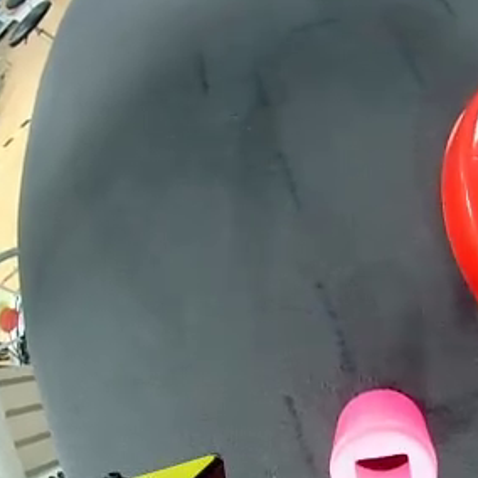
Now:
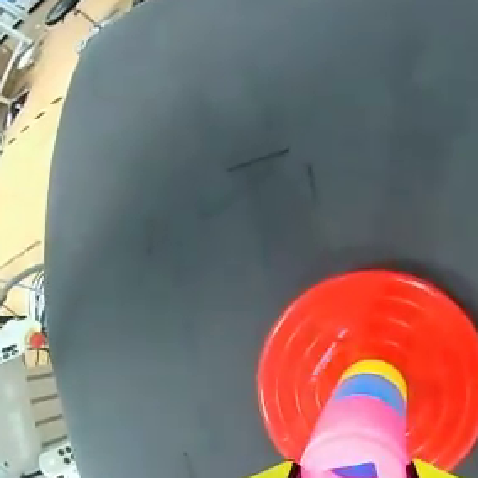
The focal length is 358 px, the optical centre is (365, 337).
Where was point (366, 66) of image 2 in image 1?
out of view
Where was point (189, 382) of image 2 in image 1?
[290, 248]
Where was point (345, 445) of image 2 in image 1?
moved
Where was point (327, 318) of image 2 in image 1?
out of view
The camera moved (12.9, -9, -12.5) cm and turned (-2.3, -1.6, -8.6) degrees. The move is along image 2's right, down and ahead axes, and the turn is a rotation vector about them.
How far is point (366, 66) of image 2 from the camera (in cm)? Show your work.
In image 1: out of view, so can't triangulate
Estimated depth ≈ 24.9 cm
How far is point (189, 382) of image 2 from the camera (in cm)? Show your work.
In image 1: (290, 248)
Lens distortion: too large to triangulate
Estimated depth ≈ 28.0 cm
